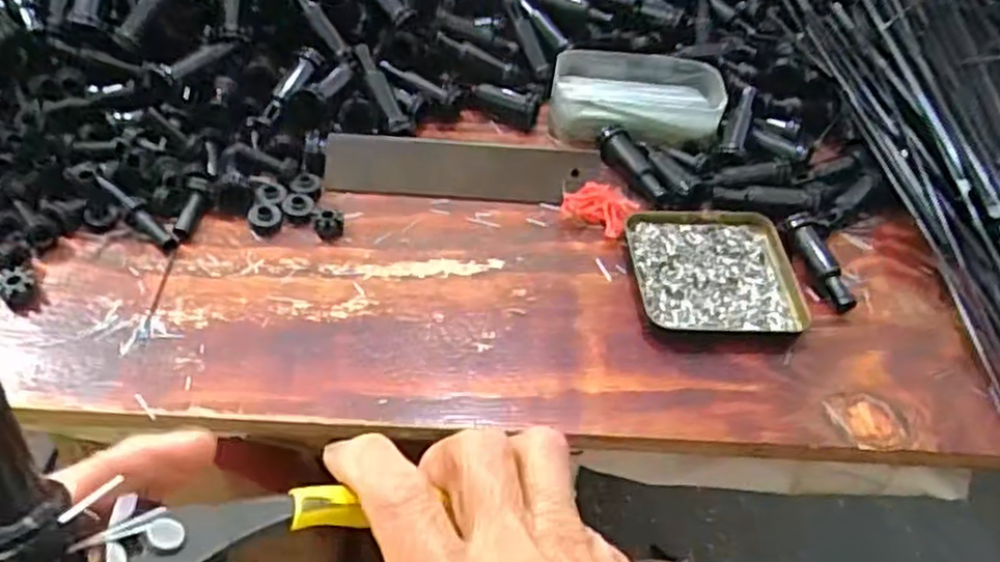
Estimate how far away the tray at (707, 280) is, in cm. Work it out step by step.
Opposite edges: (632, 271), (795, 273)
Actual size ≈ 9.8 cm
Size in the image = √((795 − 632)² + (273 − 271)²) = 163 px
Focal length ≈ 760 px
Distance = focal length × actual size / size in the image = 760 × 9.8 / 163 = 45.7 cm
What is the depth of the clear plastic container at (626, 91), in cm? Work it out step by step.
Opposite edges: (549, 97), (728, 97)
Actual size ≈ 12.9 cm
Size in the image = 728 − 549 = 179 px
Distance = focal length × actual size / size in the image = 760 × 12.9 / 179 = 54.8 cm
